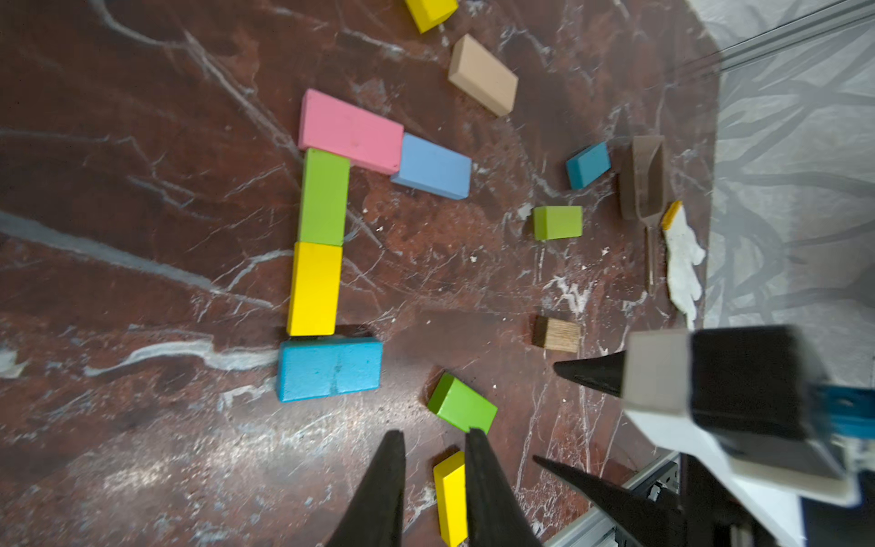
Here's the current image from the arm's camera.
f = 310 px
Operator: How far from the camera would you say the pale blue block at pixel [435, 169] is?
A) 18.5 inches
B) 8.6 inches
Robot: B) 8.6 inches
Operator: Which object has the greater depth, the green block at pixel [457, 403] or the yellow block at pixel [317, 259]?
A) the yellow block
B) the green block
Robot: B) the green block
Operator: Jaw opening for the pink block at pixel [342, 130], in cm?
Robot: 2.9 centimeters.
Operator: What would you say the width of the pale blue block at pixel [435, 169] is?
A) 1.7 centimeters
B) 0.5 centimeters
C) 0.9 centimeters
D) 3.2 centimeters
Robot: D) 3.2 centimeters
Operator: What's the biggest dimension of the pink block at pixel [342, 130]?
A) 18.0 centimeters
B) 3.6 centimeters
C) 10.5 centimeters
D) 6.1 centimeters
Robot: D) 6.1 centimeters
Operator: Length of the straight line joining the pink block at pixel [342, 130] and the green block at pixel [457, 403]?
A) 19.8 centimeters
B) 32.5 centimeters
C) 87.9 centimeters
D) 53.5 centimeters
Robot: A) 19.8 centimeters
